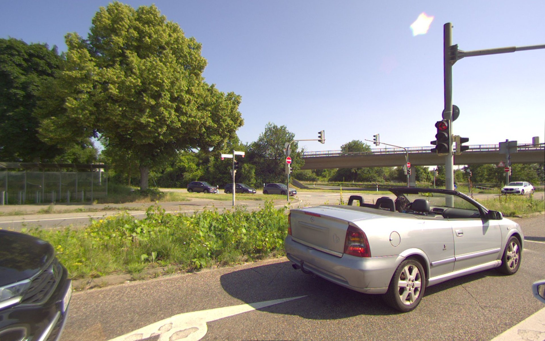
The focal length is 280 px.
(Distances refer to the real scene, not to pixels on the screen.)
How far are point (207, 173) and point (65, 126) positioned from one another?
3431 centimetres

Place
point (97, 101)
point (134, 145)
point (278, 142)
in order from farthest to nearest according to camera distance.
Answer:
1. point (278, 142)
2. point (134, 145)
3. point (97, 101)

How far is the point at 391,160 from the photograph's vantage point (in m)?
56.6

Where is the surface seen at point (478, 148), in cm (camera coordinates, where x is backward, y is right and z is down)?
(-5096, 3717, -426)

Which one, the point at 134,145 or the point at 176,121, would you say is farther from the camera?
the point at 134,145

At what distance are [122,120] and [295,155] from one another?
3573 cm

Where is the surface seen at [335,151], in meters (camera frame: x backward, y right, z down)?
(-56.79, 12.32, -4.01)

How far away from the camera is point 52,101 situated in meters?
19.4

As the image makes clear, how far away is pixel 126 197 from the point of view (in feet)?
65.4

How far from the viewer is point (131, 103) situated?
17696mm

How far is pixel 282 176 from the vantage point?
2041 inches

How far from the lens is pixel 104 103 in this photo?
18.0 meters

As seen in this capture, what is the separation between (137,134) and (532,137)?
4421 cm

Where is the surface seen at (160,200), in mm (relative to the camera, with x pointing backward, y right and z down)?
(-20643, -8444, 1955)

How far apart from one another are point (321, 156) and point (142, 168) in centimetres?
3925

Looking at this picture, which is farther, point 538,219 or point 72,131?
point 72,131

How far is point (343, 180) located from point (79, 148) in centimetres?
6244

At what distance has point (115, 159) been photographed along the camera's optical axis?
104 feet

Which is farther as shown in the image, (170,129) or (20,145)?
(20,145)

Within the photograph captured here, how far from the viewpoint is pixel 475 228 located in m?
3.94

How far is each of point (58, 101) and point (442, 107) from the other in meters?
23.5

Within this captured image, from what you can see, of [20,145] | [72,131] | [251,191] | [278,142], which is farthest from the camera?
[278,142]

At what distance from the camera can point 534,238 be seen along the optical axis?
22.1ft
